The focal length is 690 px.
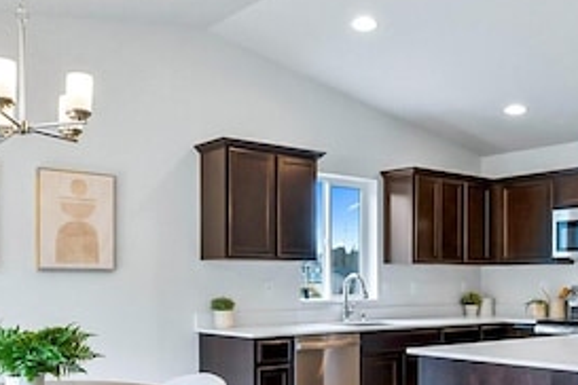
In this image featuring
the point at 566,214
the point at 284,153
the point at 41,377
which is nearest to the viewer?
the point at 41,377

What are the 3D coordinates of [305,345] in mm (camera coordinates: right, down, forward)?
(111, 1040, 4601)

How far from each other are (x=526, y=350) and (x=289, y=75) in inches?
118

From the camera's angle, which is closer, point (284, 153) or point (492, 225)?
point (284, 153)

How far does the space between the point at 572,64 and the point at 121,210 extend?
3.17 meters

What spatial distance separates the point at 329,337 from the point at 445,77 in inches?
84.0

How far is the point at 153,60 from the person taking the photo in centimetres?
473

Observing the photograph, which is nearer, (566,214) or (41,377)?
(41,377)

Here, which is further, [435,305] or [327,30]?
[435,305]

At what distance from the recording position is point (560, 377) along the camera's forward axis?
2.82 meters

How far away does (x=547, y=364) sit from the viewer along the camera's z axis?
277cm

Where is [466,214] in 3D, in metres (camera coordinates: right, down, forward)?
(1.58, 0.22, 6.41)

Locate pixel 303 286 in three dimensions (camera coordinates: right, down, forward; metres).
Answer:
(0.11, 0.76, 5.48)

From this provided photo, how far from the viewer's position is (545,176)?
626cm

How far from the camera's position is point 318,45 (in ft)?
16.7

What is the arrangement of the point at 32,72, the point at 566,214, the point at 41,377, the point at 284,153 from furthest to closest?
the point at 566,214, the point at 284,153, the point at 32,72, the point at 41,377

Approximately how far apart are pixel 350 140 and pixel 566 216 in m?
1.90

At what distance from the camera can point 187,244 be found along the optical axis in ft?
15.6

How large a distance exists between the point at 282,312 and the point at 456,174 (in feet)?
7.23

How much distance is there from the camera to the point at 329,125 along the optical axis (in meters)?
5.78

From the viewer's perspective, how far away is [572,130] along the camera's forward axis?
6.10m

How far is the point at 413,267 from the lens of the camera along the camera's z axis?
6.35 m

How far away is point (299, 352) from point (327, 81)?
225cm
